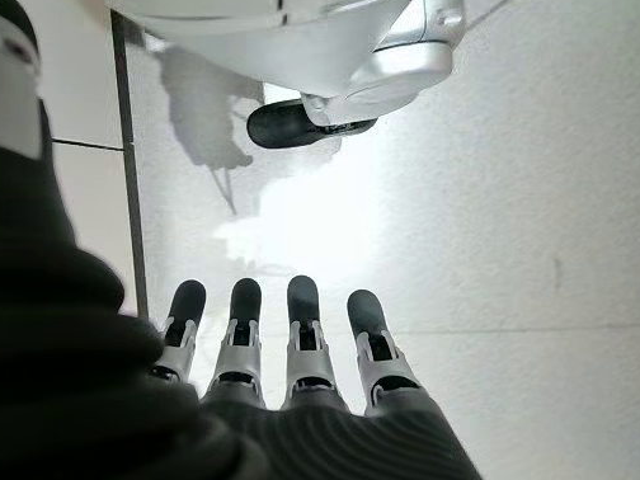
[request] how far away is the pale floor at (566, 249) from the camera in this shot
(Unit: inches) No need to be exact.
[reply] 26
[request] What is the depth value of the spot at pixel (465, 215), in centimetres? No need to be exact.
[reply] 63
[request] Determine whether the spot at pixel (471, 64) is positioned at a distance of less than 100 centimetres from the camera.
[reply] yes
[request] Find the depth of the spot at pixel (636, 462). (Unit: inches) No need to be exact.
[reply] 29
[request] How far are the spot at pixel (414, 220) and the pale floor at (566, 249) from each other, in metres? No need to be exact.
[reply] 0.22
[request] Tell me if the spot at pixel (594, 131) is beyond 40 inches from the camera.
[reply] no
